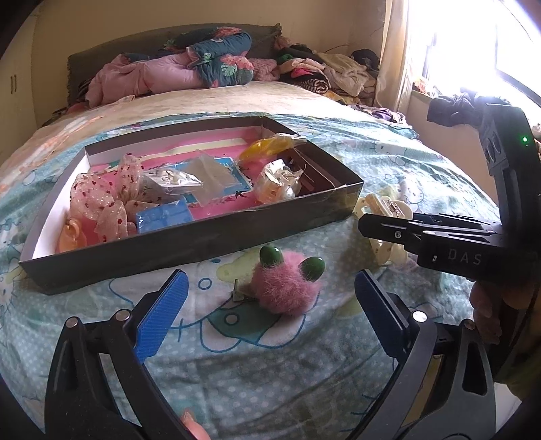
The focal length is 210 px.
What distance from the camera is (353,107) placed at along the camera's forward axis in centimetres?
140.8

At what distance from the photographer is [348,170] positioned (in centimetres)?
19.1

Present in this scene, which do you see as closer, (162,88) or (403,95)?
(162,88)

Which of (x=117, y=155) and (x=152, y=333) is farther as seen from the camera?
(x=117, y=155)

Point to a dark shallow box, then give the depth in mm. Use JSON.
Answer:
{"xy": [210, 234], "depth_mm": 125}

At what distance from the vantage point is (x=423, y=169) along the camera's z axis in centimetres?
32.8

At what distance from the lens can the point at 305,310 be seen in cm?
10.5

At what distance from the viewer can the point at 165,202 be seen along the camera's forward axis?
0.16 m

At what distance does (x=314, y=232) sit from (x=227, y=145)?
20.1 centimetres

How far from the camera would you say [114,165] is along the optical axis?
0.766 ft

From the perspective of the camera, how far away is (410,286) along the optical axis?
0.446 feet

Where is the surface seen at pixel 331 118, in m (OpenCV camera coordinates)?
(0.164, -0.257, 0.496)

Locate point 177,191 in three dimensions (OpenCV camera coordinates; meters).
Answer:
(-0.079, -0.020, 0.163)

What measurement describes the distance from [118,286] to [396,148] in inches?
18.43

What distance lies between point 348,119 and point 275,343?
61.1cm

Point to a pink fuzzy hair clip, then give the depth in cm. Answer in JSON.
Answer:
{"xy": [287, 284], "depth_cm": 10.1}

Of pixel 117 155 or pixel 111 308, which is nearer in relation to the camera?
pixel 111 308

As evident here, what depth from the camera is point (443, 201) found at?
8.53 inches

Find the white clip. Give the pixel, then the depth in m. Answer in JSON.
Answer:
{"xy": [382, 206], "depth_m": 0.148}

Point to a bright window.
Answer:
(473, 51)

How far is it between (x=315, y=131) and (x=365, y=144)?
0.364 feet
